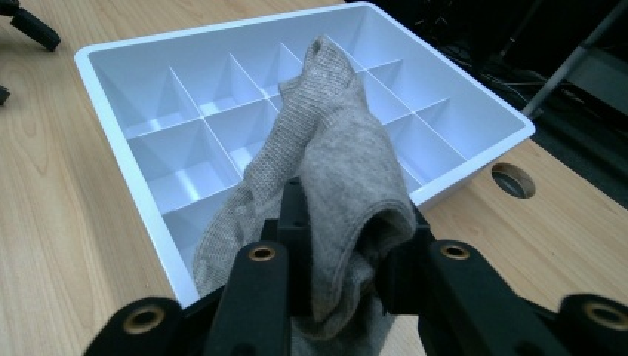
What's the depth of the grey knitted sock at (333,171) in this frame in millimetres? Digits only.
76
Is pixel (443,42) farther from the camera than pixel (325,206), or is it the other way around?
pixel (443,42)
How much distance separates the camera from pixel (273,36) in millimetres? Digits only.
327
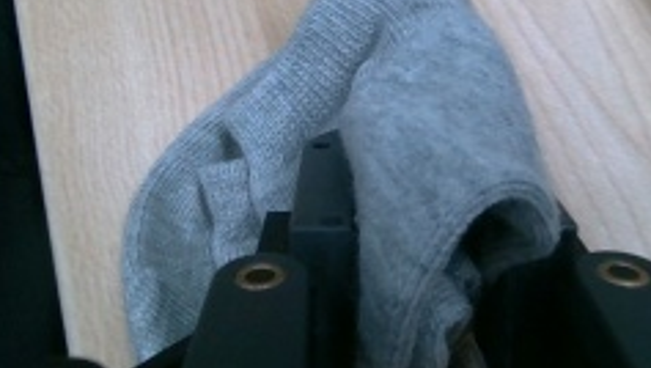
What's the depth of the sock at (402,97) in this frame in millimetres? Digits only.
82
Is pixel (270,64) farther from the camera than pixel (471,286), or is it the other way around?
pixel (270,64)
How much distance separates the camera from pixel (166,245) in millimetres? Digits only.
103
